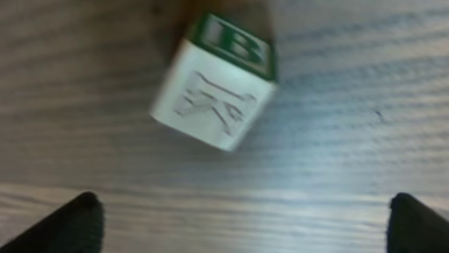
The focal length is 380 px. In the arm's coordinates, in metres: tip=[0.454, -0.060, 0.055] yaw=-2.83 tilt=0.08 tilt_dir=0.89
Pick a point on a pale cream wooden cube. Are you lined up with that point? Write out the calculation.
Pale cream wooden cube: at (219, 86)
Spot straight below the gripper: (243, 140)
Offset right in the picture ≈ -0.007 m
Offset up in the picture ≈ 0.019 m
Picture right, in the arm's axes = (cos(yaw), sin(yaw)) = (cos(-2.83), sin(-2.83)) = (-0.952, -0.307)
Picture up, in the arm's axes = (-sin(yaw), cos(yaw)) = (0.307, -0.952)
Move = offset right × picture right + offset up × picture up = -0.007 × (-0.952, -0.307) + 0.019 × (0.307, -0.952) = (0.012, -0.016) m
New position = tip + move = (0.454, -0.060) + (0.012, -0.016) = (0.466, -0.076) m
Length of the move = √(0.012² + (-0.016)²) = 0.02000 m
Lined up (within 0.02 m)? 0.02000 ≥ 0.02, so no
